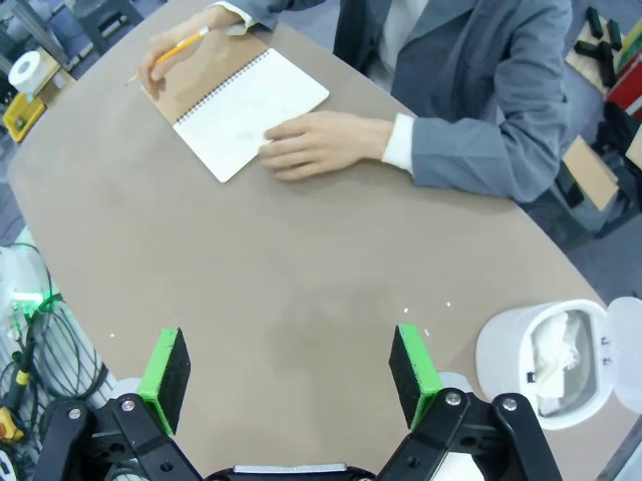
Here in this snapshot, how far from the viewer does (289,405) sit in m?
0.439

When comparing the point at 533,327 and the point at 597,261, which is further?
the point at 597,261

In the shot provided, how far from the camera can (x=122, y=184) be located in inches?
20.45

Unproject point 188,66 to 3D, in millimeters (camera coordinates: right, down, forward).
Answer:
(-234, -319, 557)

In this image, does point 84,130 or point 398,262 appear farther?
point 84,130

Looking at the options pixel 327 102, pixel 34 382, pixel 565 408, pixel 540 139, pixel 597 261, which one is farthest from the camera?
pixel 597 261

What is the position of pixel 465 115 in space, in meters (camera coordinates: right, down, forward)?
(0.253, -0.233, 0.578)

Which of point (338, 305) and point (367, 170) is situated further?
point (367, 170)

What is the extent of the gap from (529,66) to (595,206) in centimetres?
81.5

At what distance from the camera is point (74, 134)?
1.810 feet

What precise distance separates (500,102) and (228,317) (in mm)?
471

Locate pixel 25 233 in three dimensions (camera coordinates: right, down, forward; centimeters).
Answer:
(-71.1, -3.4, 67.0)

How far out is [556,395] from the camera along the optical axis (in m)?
0.296

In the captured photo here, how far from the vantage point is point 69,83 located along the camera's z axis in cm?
151.5

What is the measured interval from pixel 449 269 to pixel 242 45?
49.6 centimetres

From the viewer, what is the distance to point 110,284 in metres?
0.488

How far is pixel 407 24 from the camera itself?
50.3 cm

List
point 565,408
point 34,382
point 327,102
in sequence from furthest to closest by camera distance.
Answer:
point 34,382
point 327,102
point 565,408

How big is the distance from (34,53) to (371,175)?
190.8cm

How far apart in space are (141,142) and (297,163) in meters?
0.281

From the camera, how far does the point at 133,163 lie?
526mm

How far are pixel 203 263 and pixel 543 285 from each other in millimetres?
476

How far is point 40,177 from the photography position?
1.773 feet
